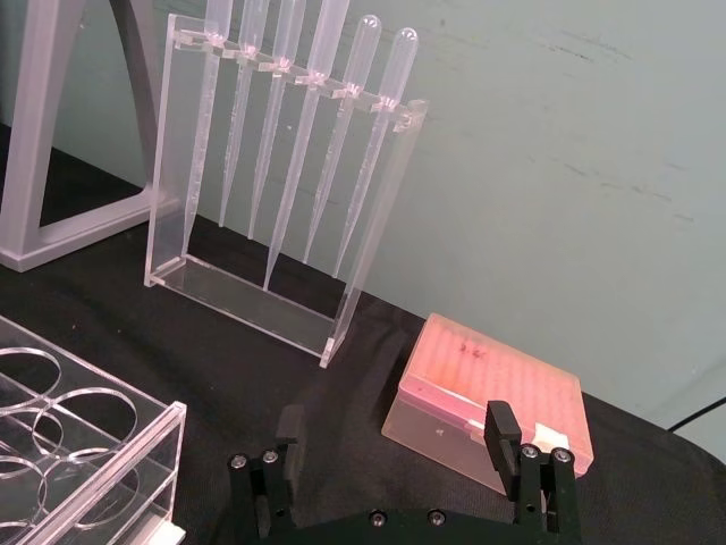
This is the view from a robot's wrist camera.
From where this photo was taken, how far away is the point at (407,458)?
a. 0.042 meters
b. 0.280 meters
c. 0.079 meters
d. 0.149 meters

b

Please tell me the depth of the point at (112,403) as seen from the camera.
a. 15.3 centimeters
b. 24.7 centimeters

b

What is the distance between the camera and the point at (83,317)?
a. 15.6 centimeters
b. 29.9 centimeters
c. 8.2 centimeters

b

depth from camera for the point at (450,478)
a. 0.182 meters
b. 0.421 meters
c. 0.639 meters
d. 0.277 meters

d

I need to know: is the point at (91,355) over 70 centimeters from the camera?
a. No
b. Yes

a

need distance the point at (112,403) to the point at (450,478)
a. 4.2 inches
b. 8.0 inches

b

